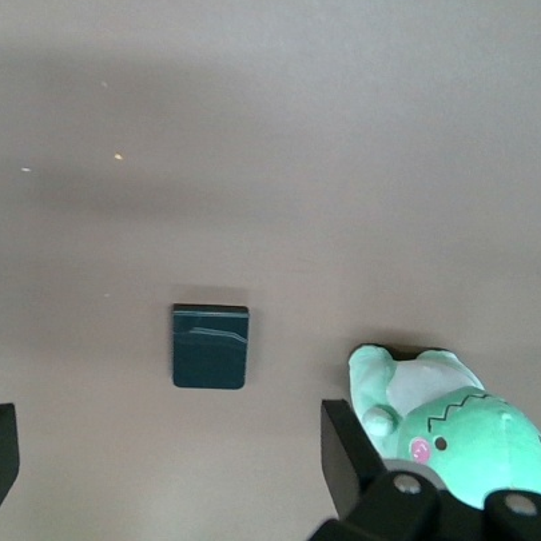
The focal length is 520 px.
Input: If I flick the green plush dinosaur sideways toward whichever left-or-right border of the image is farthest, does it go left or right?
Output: left
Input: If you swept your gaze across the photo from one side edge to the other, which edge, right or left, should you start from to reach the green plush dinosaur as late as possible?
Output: left
